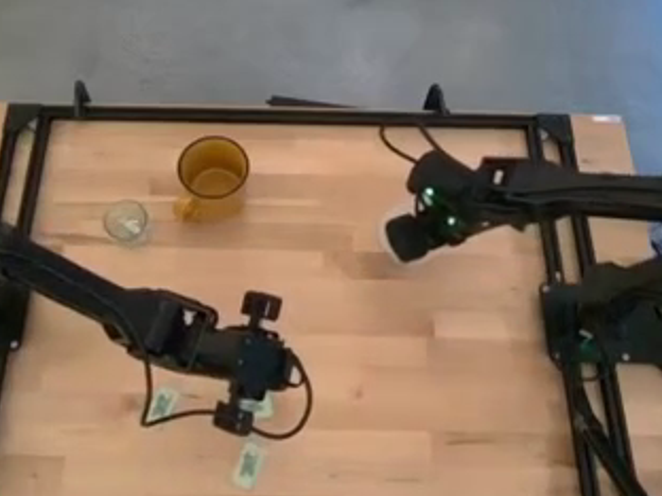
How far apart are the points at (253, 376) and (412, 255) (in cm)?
31.3
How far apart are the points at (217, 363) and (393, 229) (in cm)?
33.1
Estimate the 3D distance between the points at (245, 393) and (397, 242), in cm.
29.0
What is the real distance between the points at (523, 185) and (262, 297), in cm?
34.7
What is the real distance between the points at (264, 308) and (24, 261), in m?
0.31
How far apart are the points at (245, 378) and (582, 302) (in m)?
0.50
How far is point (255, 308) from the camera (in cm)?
87.6
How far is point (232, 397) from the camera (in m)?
0.87
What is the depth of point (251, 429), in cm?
85.1
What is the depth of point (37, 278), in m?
0.68
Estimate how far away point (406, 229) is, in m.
0.93
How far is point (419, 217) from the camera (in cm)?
97.8
